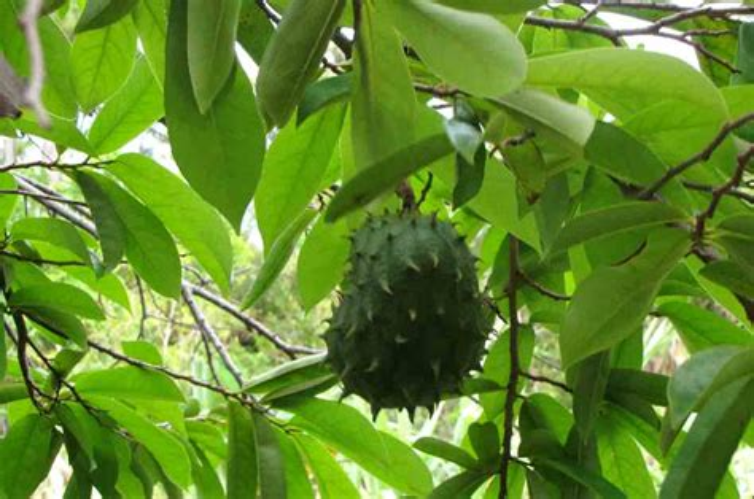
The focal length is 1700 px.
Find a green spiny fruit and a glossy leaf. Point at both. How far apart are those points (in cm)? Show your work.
Green spiny fruit: pixel (408, 313), depth ≈ 118.5 cm
Glossy leaf: pixel (180, 213), depth ≈ 134.5 cm
Offset across the image ≈ 19.2 cm
Depth offset = 134.5 − 118.5 = 16.0 cm
Total distance = √(offset across the image² + depth offset²) = √(19.2² + 16.0²) = 25.0 cm
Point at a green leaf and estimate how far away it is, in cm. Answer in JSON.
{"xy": [295, 170], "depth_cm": 124.7}
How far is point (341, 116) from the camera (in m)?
1.245
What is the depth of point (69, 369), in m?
1.442
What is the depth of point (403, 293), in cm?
118.6
